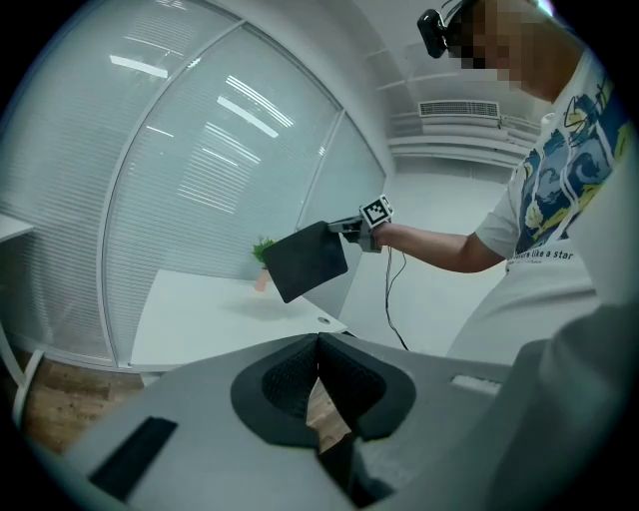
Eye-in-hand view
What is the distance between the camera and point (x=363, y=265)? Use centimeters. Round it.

199 cm

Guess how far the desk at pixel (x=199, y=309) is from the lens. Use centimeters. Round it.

45 cm

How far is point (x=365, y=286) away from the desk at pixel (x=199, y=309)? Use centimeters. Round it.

184 cm

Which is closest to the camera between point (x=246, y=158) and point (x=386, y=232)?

point (x=386, y=232)

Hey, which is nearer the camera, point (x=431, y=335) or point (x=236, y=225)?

point (x=236, y=225)

